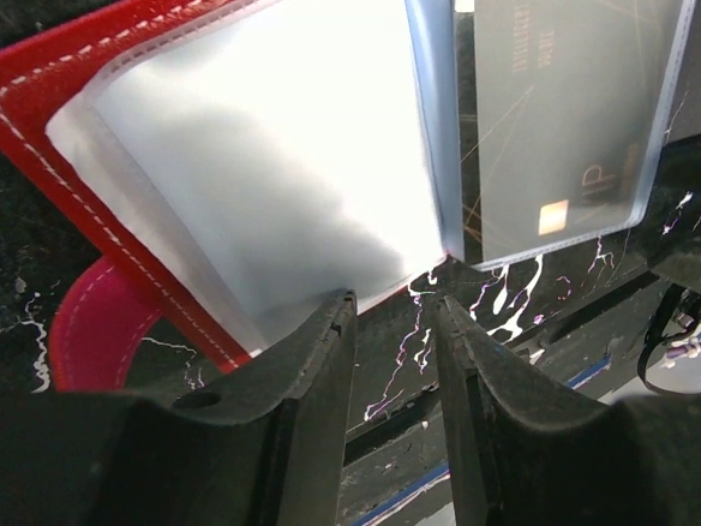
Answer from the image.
> Quick one: fingertip distance to the open card holder at <11, 76>?
10.1 cm.
